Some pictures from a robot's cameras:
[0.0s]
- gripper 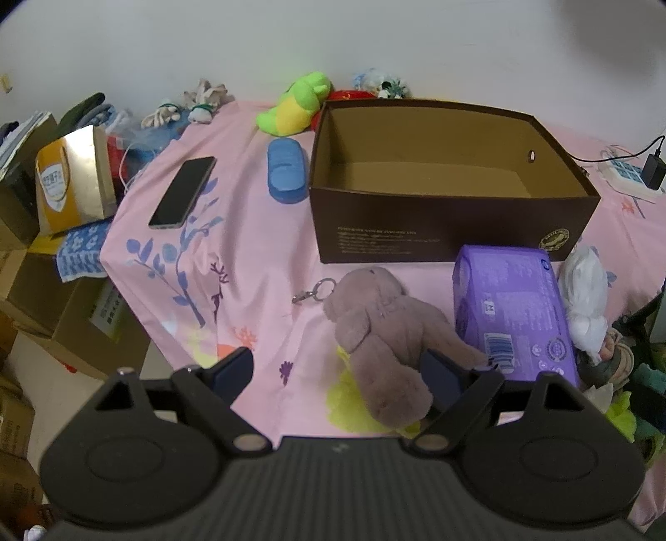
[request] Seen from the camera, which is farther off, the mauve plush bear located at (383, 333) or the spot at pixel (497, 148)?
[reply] The spot at pixel (497, 148).
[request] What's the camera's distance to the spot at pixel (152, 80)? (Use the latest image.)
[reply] 597 millimetres.
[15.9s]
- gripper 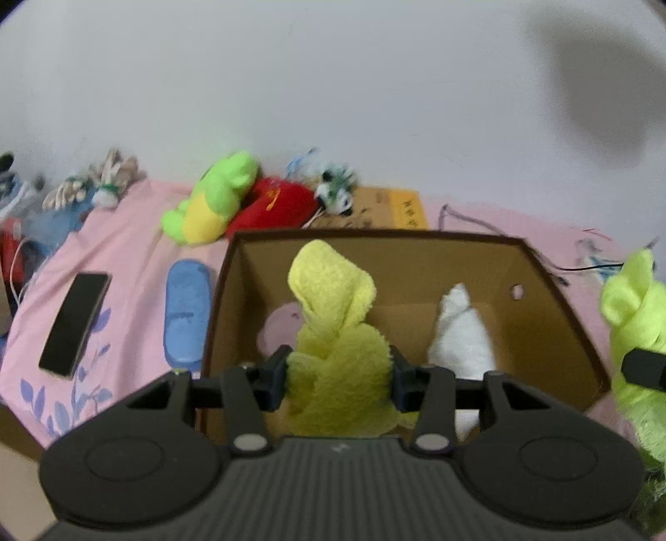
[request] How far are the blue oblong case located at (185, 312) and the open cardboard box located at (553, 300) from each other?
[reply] 394 millimetres.
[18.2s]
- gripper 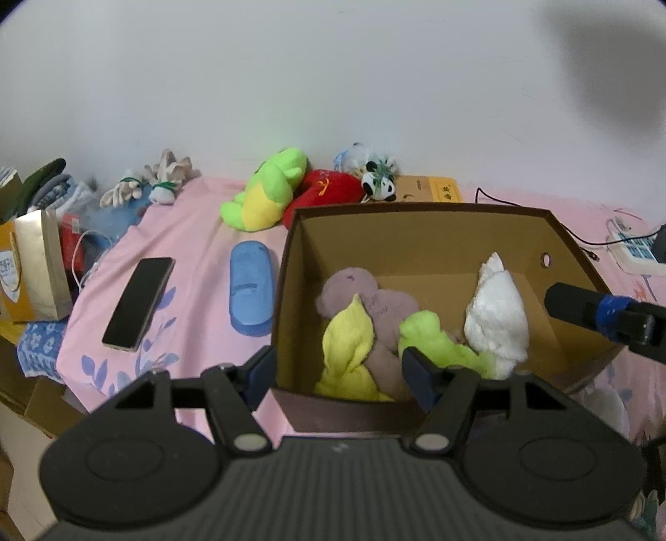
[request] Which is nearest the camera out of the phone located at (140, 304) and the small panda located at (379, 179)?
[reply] The phone.
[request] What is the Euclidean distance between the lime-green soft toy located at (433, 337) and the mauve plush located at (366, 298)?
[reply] 87 millimetres.
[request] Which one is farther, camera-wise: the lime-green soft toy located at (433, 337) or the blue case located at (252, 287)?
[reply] The blue case.
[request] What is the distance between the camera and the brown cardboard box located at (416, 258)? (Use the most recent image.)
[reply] 382 millimetres.
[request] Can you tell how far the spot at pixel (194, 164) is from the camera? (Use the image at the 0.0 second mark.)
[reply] 507 millimetres.
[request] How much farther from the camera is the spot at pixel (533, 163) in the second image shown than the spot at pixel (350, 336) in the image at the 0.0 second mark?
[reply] 268 millimetres.
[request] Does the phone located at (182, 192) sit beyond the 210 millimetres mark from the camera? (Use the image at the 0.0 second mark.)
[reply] Yes.
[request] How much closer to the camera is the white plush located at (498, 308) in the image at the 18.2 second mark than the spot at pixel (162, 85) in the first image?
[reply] 322 millimetres.
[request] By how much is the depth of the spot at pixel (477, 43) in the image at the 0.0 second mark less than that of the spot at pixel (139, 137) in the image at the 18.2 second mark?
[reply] 86 millimetres.
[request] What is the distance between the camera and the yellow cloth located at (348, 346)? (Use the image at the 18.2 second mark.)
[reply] 271 millimetres.
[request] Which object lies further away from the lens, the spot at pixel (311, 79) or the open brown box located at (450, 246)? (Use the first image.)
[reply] The spot at pixel (311, 79).
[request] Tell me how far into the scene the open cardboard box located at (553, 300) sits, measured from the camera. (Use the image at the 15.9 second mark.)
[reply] 270 millimetres.
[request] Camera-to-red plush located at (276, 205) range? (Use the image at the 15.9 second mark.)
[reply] 415 millimetres.
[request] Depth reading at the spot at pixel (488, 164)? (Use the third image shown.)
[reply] 537 millimetres.
